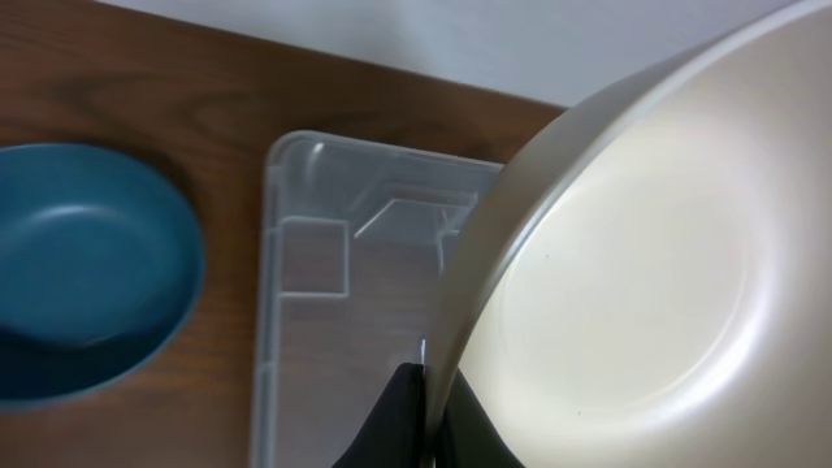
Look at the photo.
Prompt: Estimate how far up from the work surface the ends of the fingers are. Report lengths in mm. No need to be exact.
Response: 302

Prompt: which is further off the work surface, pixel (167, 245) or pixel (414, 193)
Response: pixel (414, 193)

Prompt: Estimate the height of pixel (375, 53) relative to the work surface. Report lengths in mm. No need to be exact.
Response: 19

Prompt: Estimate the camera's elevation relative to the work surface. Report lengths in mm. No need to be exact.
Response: 394

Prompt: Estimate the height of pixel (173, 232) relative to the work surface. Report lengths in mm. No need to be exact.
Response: 30

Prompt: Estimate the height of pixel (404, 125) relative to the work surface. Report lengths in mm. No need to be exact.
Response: 0

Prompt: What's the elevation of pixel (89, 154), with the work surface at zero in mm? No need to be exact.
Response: 55

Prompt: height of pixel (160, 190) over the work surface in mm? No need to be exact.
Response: 49

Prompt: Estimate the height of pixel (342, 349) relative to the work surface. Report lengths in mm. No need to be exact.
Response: 0

